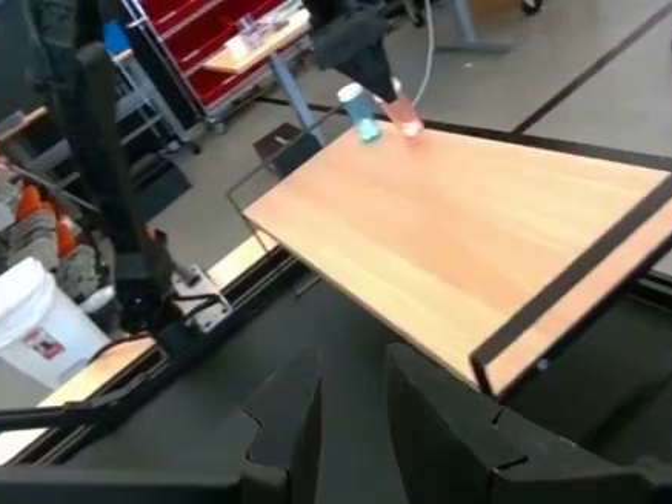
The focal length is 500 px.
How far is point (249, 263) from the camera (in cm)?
78.1
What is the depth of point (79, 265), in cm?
290.0
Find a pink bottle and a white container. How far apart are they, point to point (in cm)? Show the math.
Pink bottle: pixel (399, 109), depth ≈ 48.2 cm
White container: pixel (19, 320), depth ≈ 216.8 cm
Difference in the image plane ≈ 139.0 cm
Depth difference = 216.8 - 48.2 = 168.6 cm
Straight-line distance = sqrt(difference in the image plane^2 + depth difference^2) = sqrt(139.0^2 + 168.6^2) = 218.5 cm
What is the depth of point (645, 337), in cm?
40.3
